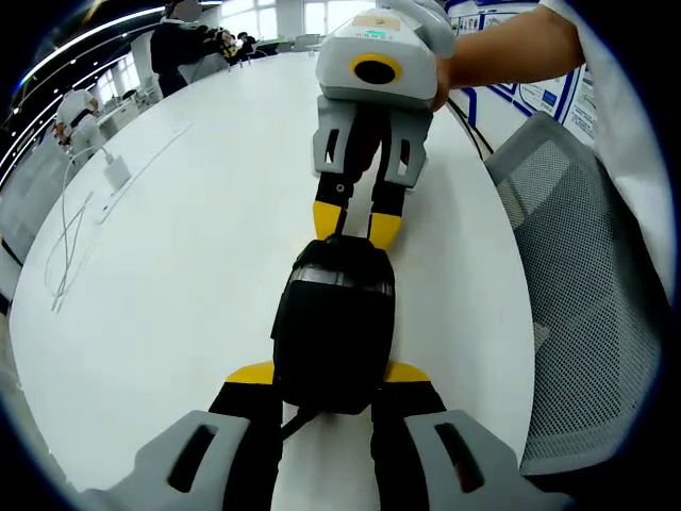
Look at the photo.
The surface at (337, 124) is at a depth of 5.6 in.
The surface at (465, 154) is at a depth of 11.8 in.
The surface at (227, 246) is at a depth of 7.5 in.
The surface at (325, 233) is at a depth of 6.5 in.
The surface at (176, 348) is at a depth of 5.4 in.
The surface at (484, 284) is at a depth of 6.9 in.
